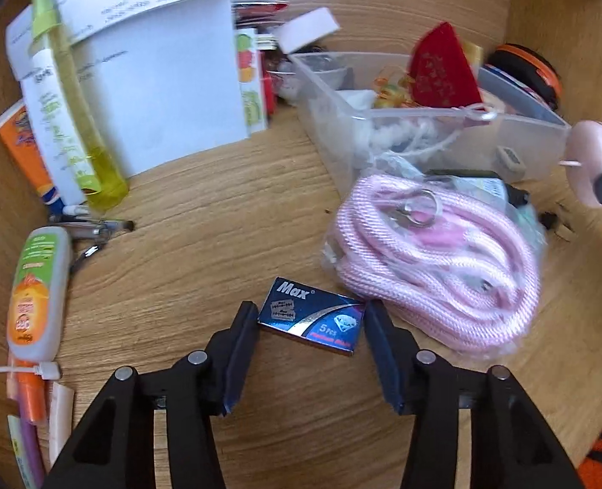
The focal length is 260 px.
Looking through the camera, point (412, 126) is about 12.1 centimeters away.
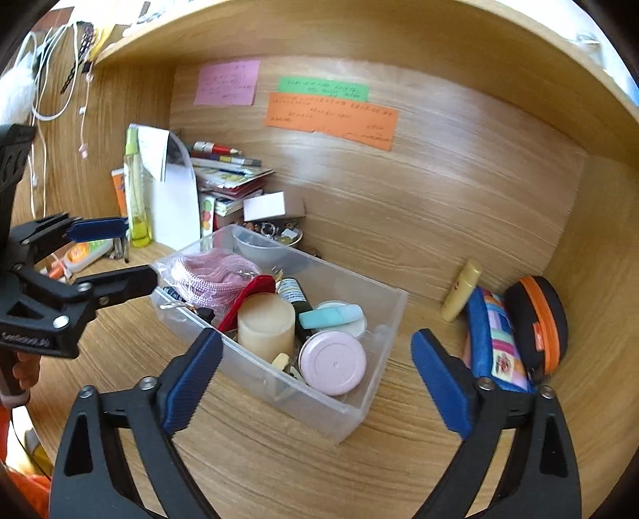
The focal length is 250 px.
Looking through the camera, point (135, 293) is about 11.0 centimeters away.
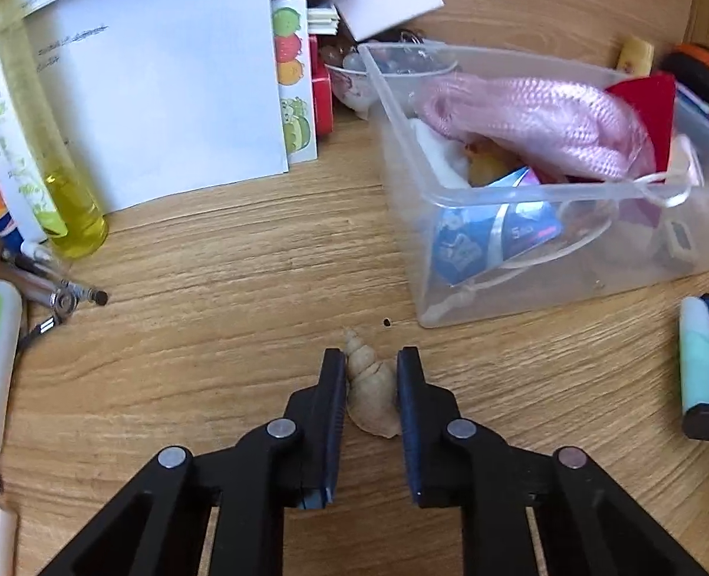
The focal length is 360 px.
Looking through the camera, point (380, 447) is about 12.0 centimeters away.
